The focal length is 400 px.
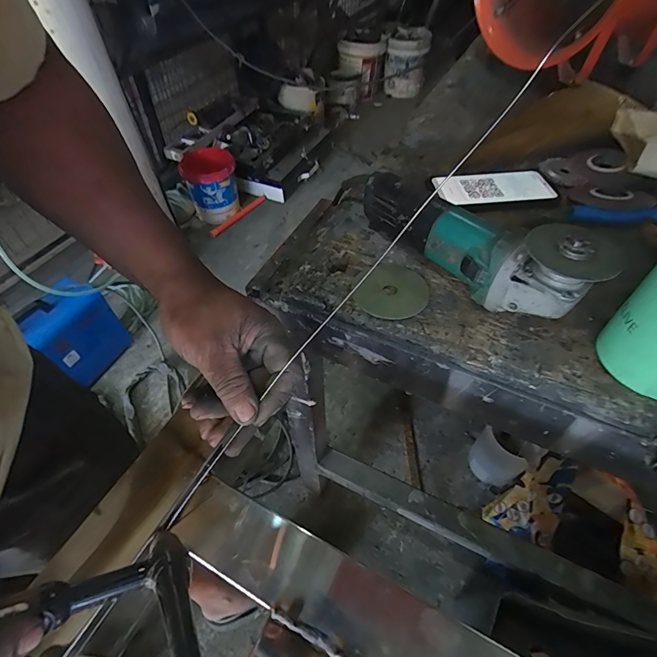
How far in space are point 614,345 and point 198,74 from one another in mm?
1886

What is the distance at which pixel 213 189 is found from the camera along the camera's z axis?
1.474m

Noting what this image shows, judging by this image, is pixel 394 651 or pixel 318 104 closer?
pixel 394 651

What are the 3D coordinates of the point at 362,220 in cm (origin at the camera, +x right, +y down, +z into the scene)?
(4.2, -13.6, 49.8)

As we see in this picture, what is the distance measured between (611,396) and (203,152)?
1587mm

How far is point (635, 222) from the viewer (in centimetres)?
48.3

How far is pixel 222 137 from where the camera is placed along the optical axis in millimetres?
1604

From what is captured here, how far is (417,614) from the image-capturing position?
24.4 centimetres

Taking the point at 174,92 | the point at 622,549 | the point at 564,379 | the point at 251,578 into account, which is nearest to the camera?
the point at 251,578

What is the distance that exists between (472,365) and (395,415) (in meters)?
0.759

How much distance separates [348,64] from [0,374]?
212.6 centimetres

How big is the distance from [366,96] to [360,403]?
172.5cm

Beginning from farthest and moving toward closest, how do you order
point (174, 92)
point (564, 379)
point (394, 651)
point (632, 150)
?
point (174, 92)
point (632, 150)
point (564, 379)
point (394, 651)

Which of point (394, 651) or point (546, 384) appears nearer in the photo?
point (394, 651)

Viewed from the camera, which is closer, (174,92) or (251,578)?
(251,578)

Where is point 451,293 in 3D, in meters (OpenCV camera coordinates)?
(0.132, -0.038, 0.427)

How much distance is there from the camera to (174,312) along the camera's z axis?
0.277 meters

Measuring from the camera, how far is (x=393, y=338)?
400 millimetres

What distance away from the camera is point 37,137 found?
0.928 ft

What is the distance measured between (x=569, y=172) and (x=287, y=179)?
1.292 metres

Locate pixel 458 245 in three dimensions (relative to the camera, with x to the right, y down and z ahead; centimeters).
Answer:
(12.9, -8.2, 39.3)

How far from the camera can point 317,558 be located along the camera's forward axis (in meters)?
0.266

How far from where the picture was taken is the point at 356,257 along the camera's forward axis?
458mm
